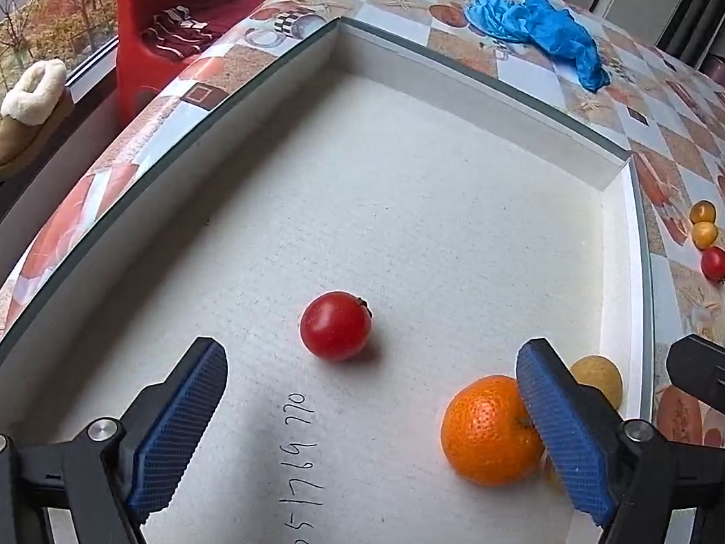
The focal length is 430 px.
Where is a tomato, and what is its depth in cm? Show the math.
Pixel: (334, 326)
Edge pixels: (302, 315), (369, 337)
Size in pixels = √((369 − 302)² + (337 − 315)²) = 71 px
Physical size ≈ 2.4 cm
Depth = focal length × physical size ÷ size in pixels = 430 × 2.4 ÷ 71 = 14.5 cm
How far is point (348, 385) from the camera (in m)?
0.144
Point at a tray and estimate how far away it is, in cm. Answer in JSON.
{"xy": [435, 204], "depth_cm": 21.0}
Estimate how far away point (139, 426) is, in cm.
7.1
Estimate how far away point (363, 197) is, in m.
0.202
